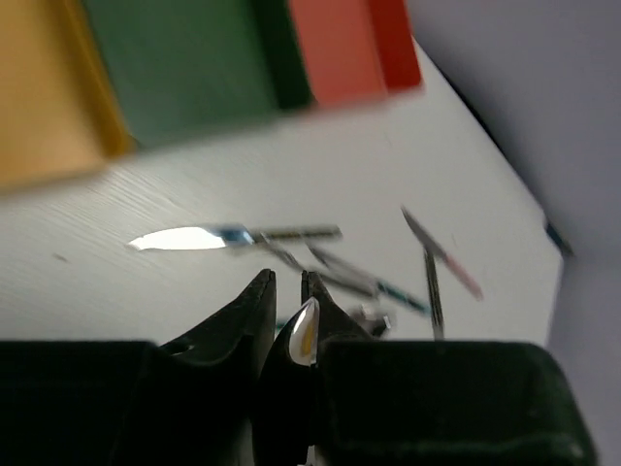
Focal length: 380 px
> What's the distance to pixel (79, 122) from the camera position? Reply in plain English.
Measured from the camera, pixel (79, 122) is 30.7 cm away.
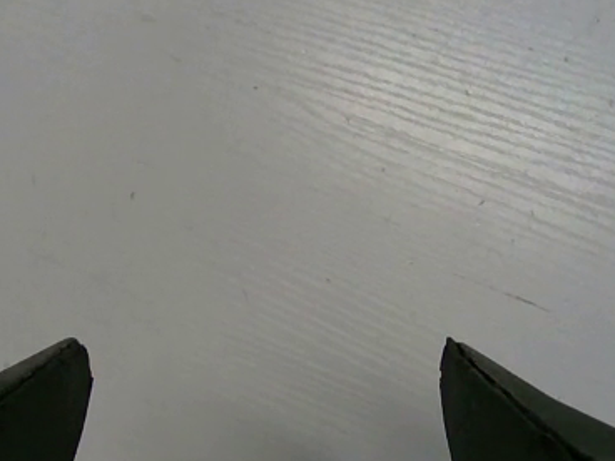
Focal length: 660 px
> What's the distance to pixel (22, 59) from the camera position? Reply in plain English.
Measured from the camera, pixel (22, 59) is 31.0 cm away.
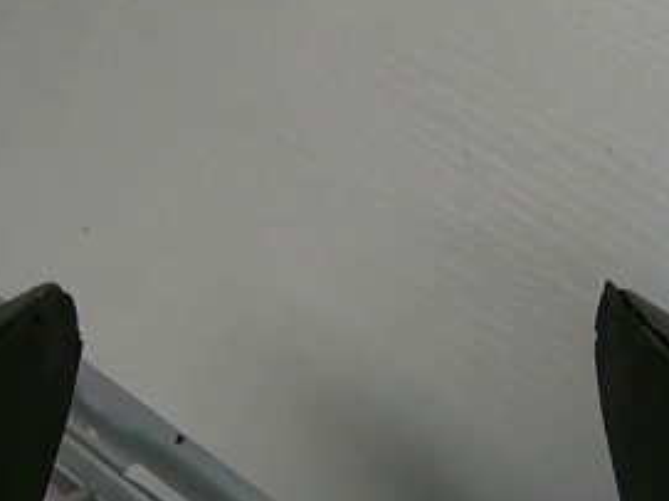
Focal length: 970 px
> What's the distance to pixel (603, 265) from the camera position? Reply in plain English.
Measured from the camera, pixel (603, 265) is 23.8 cm away.
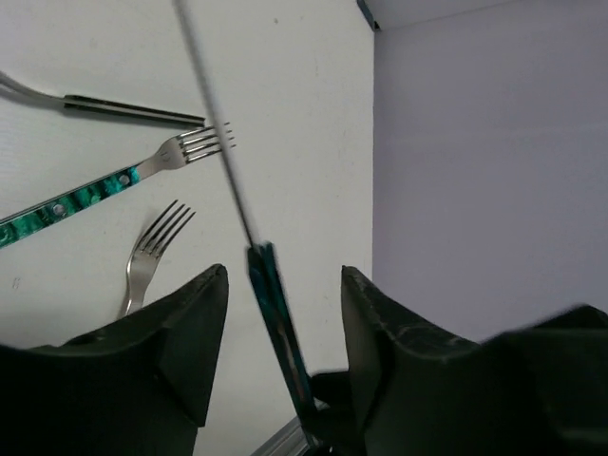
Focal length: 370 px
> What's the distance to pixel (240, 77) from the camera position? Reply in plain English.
Measured from the camera, pixel (240, 77) is 36.9 cm away.
